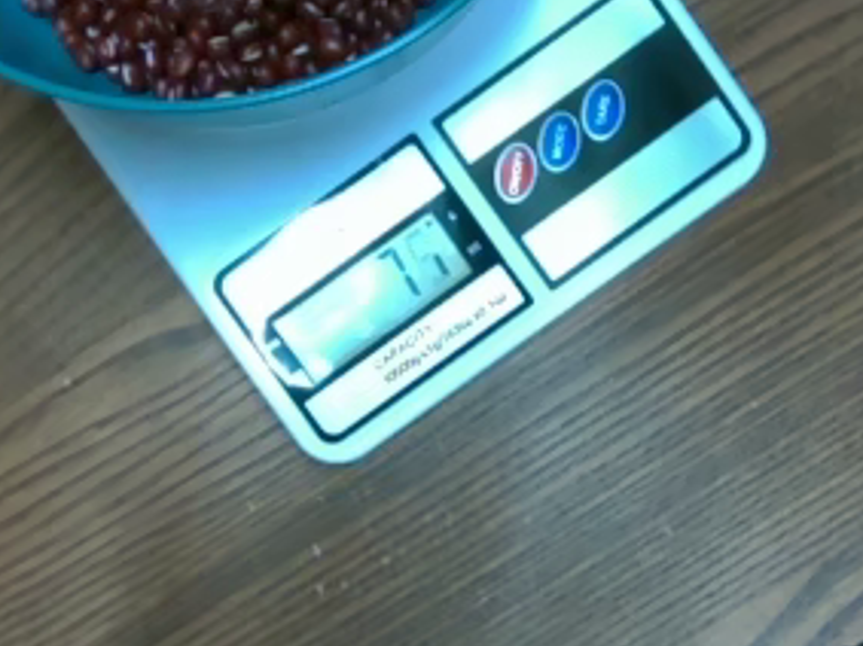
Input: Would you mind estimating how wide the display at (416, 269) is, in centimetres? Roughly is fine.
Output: It's about 2 centimetres across.
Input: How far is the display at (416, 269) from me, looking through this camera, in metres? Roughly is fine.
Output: About 0.27 metres.
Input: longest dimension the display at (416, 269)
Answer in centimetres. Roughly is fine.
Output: Approximately 5 centimetres.
